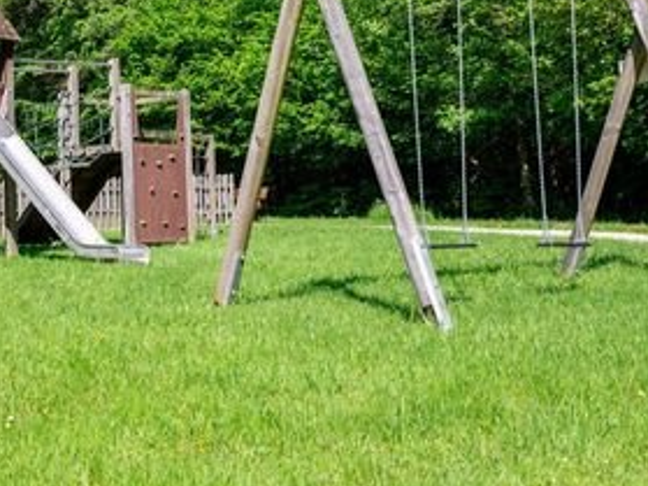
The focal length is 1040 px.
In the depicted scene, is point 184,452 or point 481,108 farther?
point 481,108

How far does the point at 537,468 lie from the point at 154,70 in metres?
28.7

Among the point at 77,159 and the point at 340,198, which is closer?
the point at 77,159

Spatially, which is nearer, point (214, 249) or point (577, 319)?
point (577, 319)

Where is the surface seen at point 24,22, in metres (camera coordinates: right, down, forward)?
(-10.15, -7.47, 34.29)

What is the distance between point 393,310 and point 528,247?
19.5 feet

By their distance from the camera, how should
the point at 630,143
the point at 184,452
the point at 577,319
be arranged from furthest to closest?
the point at 630,143 > the point at 577,319 > the point at 184,452

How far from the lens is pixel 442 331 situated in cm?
685

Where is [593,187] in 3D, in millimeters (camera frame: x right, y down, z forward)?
(2447, -519, 9772)

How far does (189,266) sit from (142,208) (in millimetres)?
4697

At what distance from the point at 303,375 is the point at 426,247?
212 cm

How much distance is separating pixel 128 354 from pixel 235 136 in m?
25.1

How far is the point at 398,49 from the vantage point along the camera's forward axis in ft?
86.4

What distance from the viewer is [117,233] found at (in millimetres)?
21411

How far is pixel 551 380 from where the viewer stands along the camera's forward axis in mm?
5331

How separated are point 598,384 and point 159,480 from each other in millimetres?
2430

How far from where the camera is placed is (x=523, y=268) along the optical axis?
34.9 feet

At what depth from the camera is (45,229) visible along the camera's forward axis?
17914 mm

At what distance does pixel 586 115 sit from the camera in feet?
76.5

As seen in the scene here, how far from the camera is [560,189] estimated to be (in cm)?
2787

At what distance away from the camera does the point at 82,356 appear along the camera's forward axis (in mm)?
6034

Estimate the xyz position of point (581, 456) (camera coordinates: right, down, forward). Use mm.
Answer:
(948, 787, 4031)

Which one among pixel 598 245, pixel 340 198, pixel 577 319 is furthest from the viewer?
pixel 340 198
